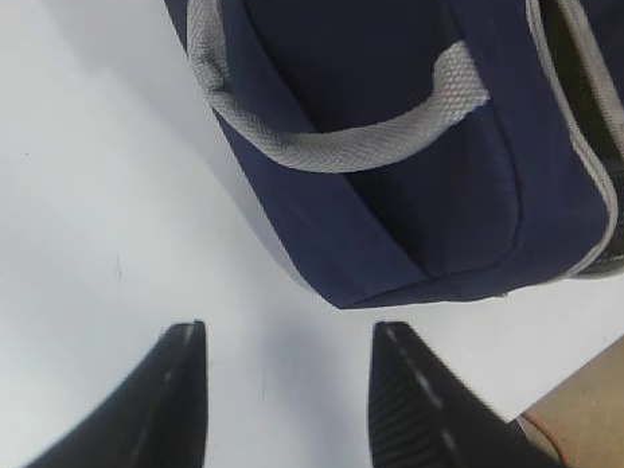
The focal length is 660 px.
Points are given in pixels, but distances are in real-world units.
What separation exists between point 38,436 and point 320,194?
0.700 feet

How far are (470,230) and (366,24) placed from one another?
0.083 meters

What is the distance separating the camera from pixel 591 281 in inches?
17.86

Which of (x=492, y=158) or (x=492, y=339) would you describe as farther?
(x=492, y=339)

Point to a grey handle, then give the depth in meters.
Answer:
(319, 136), 0.249 meters

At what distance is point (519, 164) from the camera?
216 millimetres

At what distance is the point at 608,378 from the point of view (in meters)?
1.484

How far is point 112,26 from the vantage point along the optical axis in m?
0.375

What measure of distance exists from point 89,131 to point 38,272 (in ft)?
0.277

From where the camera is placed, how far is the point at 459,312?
16.87 inches

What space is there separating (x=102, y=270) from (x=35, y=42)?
13.4cm

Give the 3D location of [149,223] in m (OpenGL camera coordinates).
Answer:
(-0.094, 0.006, -0.378)

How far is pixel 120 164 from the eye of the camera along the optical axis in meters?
0.374

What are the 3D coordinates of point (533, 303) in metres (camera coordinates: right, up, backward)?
(0.143, -0.044, -0.442)

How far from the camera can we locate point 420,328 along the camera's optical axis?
421 mm

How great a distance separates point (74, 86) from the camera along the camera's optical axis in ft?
1.207

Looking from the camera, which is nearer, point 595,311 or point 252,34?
point 252,34
